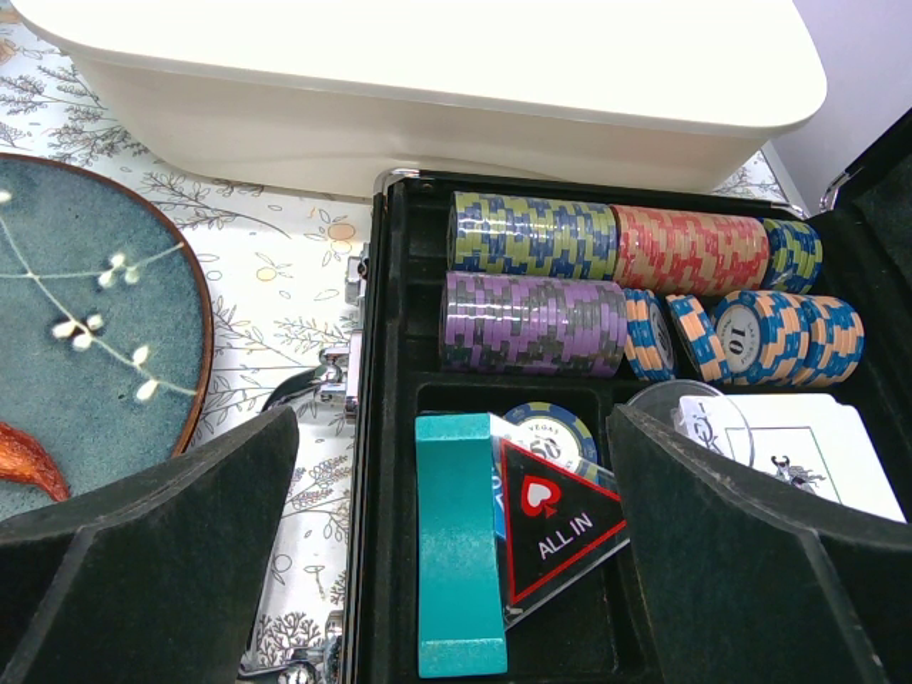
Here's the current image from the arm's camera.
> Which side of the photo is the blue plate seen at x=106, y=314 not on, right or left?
Right
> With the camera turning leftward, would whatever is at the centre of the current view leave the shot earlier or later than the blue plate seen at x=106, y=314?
Earlier
